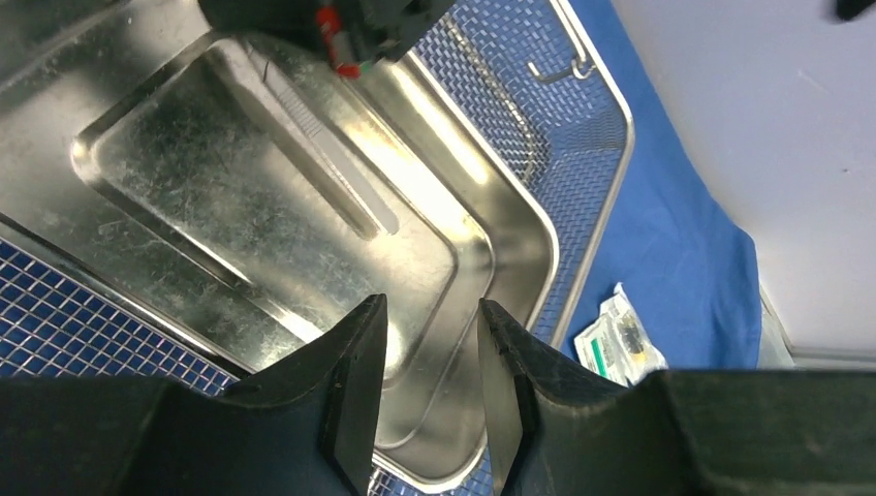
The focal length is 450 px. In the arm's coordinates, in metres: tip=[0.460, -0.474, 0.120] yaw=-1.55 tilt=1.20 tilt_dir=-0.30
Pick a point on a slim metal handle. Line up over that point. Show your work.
Slim metal handle: pixel (575, 66)
Going straight down, the gripper lands at: (323, 317)
Gap right in the picture ~ 0.133 m
Gap up in the picture ~ 0.159 m
Picture right, in the arm's axes = (cos(yaw), sin(yaw)) = (cos(-1.55), sin(-1.55)) = (0.021, -1.000)
Picture up, in the arm's axes = (-sin(yaw), cos(yaw)) = (1.000, 0.021)
Move = gap right * picture right + gap up * picture up = 0.133 * (0.021, -1.000) + 0.159 * (1.000, 0.021) = (0.162, -0.130) m
New position = tip + move = (0.460, -0.474) + (0.162, -0.130) = (0.622, -0.604) m
Distance to move = sqrt(0.162**2 + (-0.130)**2) = 0.208 m
Already lined up (within 0.02 m)? 0.208 >= 0.02, so no
